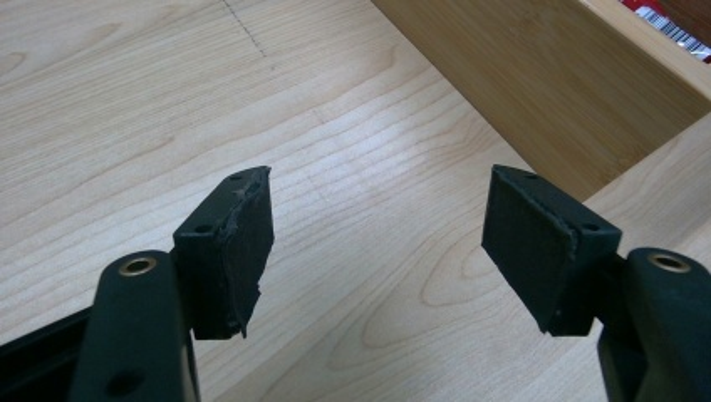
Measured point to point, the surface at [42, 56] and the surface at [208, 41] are 0.087 meters apart.
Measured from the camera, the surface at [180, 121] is 0.183 meters away.
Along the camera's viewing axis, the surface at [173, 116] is 0.184 meters out.
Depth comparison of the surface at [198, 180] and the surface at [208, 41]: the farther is the surface at [208, 41].
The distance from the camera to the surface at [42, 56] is 0.196 meters.
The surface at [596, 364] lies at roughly 0.143 meters from the camera.
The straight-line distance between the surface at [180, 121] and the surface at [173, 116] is 0.005 meters.
